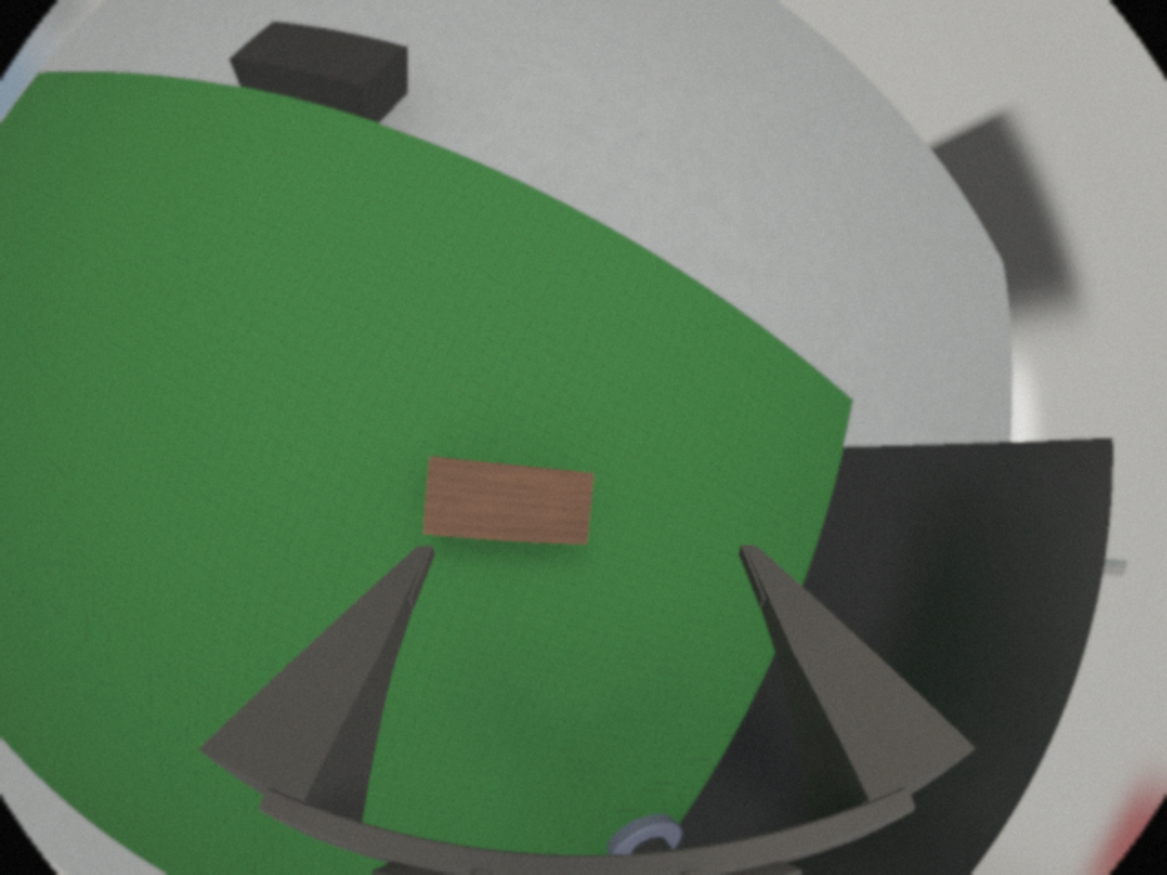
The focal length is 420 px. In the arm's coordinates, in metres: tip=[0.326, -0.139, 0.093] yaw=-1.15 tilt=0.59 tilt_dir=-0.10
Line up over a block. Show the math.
Block: at (507, 502)
Going straight down, the gripper lands at: (514, 502)
Error right in the image ≈ -0.004 m
Error up in the image ≈ 0.001 m
Image right, in the arm's axes = (cos(yaw), sin(yaw)) = (cos(-1.15), sin(-1.15)) = (0.408, -0.913)
Image up, in the arm's axes = (-sin(yaw), cos(yaw)) = (0.913, 0.408)
Move = error right * image right + error up * image up = -0.004 * (0.408, -0.913) + 0.001 * (0.913, 0.408) = (-0.001, 0.004) m
Goal = tip + move = (0.326, -0.139) + (-0.001, 0.004) = (0.325, -0.135) m
Distance to move = sqrt((-0.001)^2 + 0.004^2) = 0.004 m
Lined up to begin with (within 0.02 m)? 0.004 < 0.02, so yes
